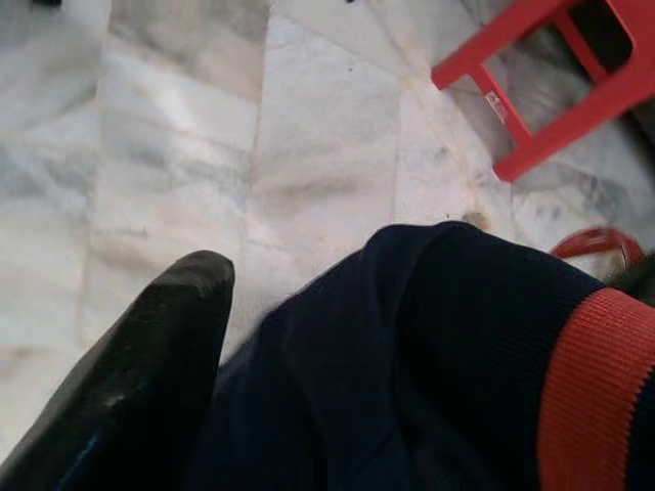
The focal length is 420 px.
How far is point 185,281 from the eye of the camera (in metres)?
0.077

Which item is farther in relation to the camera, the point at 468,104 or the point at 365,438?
the point at 468,104

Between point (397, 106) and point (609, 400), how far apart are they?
975 millimetres

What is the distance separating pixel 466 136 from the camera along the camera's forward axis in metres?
1.015

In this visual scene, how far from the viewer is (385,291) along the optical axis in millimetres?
105

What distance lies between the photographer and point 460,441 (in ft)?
0.263

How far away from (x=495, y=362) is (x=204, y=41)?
3.034 feet

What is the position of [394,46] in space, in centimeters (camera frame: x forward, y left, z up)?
(99.0, -15.2, 47.1)

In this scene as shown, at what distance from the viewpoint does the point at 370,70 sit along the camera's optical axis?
96.0cm

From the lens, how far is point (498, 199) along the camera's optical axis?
3.309ft

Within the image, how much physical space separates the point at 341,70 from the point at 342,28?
10.6cm

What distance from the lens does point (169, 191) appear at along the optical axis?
30.60 inches

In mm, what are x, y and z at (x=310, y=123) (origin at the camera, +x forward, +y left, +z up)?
(893, 45, 258)

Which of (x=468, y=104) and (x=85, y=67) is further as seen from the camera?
(x=468, y=104)

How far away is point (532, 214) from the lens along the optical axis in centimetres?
102.9

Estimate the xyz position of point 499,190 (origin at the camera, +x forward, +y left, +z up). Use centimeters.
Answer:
(101.5, -41.5, 12.7)

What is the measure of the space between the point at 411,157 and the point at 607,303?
92.2 centimetres

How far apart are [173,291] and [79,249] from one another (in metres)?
0.761

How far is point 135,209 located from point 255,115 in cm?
30.3

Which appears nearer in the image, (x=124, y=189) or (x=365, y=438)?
(x=365, y=438)

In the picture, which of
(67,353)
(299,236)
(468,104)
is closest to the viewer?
(67,353)

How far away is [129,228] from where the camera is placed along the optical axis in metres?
0.745

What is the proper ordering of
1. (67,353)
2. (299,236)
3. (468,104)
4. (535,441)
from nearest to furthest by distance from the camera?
(535,441), (67,353), (299,236), (468,104)
